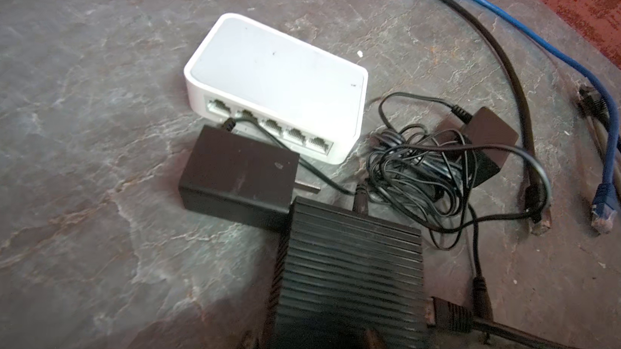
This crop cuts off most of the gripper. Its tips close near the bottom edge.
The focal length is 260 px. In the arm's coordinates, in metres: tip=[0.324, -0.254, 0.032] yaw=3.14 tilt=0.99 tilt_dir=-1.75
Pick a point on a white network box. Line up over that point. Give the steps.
White network box: at (254, 72)
Spot straight below the gripper: (309, 346)
Gap right in the picture: about -0.032 m
Gap up in the picture: about 0.134 m
Picture right, in the arm's axes = (cos(yaw), sin(yaw)) = (cos(3.14), sin(3.14)) = (-1.000, 0.002)
Picture up, in the arm's axes = (-sin(yaw), cos(yaw)) = (-0.002, -1.000)
Move = gap right * picture right + gap up * picture up = -0.032 * (-1.000, 0.002) + 0.134 * (-0.002, -1.000) = (0.032, -0.134) m
Target = tip + move = (0.324, -0.254) + (0.032, -0.134) = (0.356, -0.388) m
Length of the move = sqrt(0.032^2 + (-0.134)^2) = 0.138 m
Lined up before moving (within 0.02 m)? 0.138 >= 0.02, so no
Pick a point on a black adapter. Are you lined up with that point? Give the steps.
Black adapter: at (236, 179)
Spot straight below the gripper: (309, 346)
Gap right in the picture: about -0.033 m
Gap up in the picture: about 0.061 m
Picture right, in the arm's axes = (cos(yaw), sin(yaw)) = (cos(3.14), sin(3.14)) = (-1.000, 0.002)
Picture up, in the arm's axes = (-sin(yaw), cos(yaw)) = (-0.002, -1.000)
Move = gap right * picture right + gap up * picture up = -0.033 * (-1.000, 0.002) + 0.061 * (-0.002, -1.000) = (0.033, -0.061) m
Target = tip + move = (0.324, -0.254) + (0.033, -0.061) = (0.357, -0.315) m
Length of the move = sqrt(0.033^2 + (-0.061)^2) = 0.069 m
Lined up (within 0.02 m)? 0.069 >= 0.02, so no
